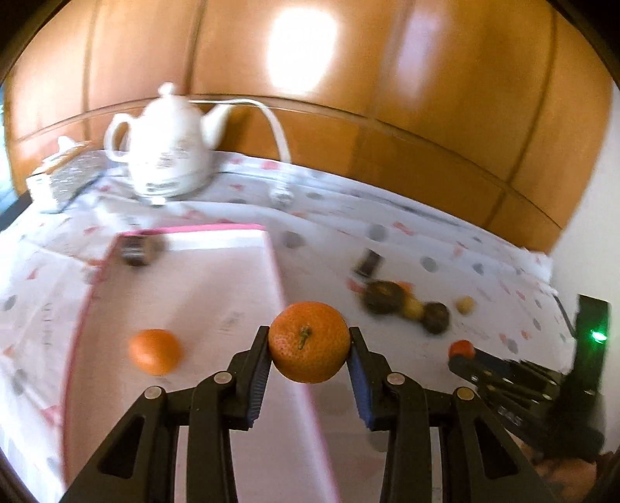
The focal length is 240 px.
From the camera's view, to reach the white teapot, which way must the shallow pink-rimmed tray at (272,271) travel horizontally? Left
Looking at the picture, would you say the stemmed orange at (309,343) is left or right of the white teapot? Right
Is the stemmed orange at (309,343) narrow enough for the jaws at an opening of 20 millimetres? No
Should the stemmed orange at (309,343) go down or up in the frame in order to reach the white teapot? Up
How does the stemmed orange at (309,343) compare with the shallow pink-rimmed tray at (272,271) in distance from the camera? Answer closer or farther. Closer
